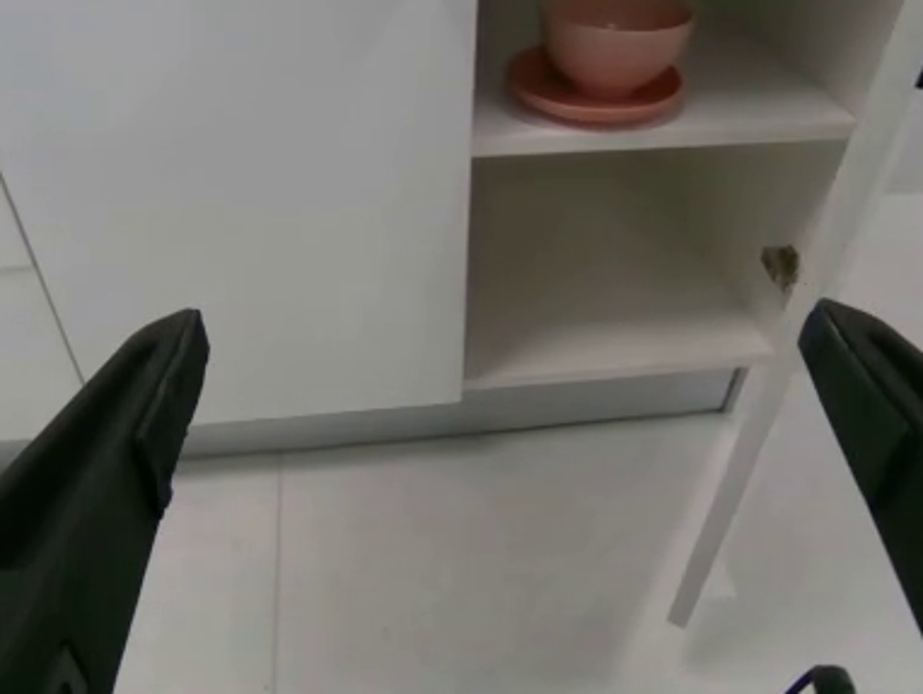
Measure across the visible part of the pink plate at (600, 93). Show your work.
True span ≈ 16.0 cm
Edges: (505, 77), (676, 106)
Apparent span = √((676 − 505)² + (106 − 77)²) = 173 px
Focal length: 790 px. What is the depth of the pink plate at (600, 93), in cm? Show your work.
Distance from the camera = focal length × true span ÷ apparent span = 790 × 16.0 ÷ 173 = 73.1 cm
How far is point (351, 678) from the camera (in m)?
0.728
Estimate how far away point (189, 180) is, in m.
0.650
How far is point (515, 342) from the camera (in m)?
0.868
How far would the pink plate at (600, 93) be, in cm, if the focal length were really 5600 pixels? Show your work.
Distance from the camera = focal length × true span ÷ apparent span = 5600 × 16.0 ÷ 173 = 517.9 cm
